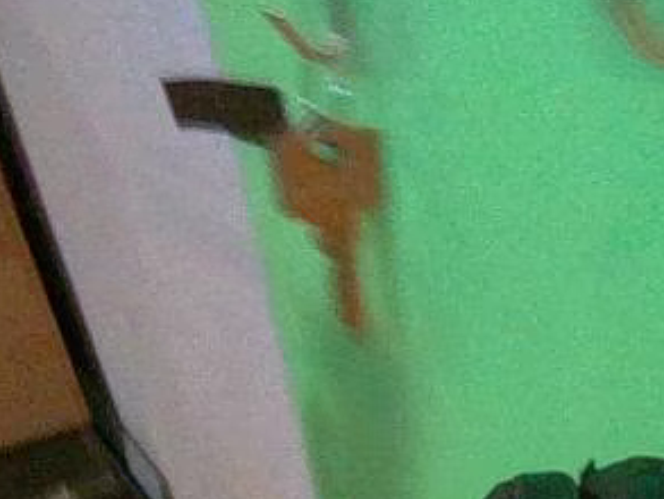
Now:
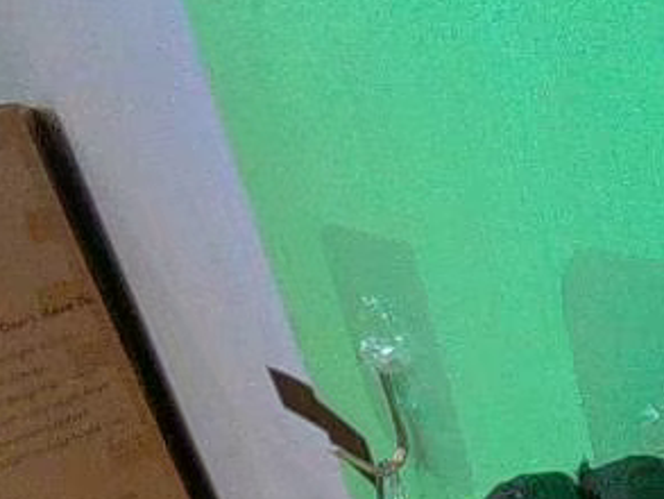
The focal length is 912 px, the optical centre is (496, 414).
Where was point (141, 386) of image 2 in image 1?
[3, 180]
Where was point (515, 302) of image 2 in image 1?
out of view
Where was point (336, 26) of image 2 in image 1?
out of view
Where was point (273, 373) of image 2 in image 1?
[167, 84]
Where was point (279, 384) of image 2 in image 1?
[173, 94]
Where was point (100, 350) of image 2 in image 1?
out of view
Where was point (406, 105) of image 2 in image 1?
out of view
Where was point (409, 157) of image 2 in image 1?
out of view
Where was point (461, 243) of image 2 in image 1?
out of view
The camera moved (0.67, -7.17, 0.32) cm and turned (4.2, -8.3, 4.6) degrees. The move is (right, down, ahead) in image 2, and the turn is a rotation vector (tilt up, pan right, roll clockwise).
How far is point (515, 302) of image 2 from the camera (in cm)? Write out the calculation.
In image 1: out of view, so can't triangulate
Depth by eye: about 14.2 cm
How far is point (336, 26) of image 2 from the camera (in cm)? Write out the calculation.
In image 1: out of view, so can't triangulate
Depth by eye: about 16.1 cm
